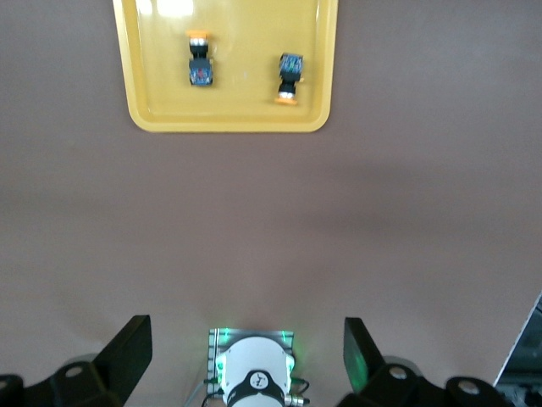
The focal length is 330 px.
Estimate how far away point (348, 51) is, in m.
0.551
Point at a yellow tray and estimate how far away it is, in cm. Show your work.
Pixel: (246, 103)
Opposite edges: (122, 66), (333, 66)
Span in pixels = 333 - 122 = 211 px
Physical span ≈ 33.6 cm
Distance = focal length * physical span / span in pixels = 330 * 33.6 / 211 = 52.5 cm
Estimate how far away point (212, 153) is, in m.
0.602
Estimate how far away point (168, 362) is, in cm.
78.7
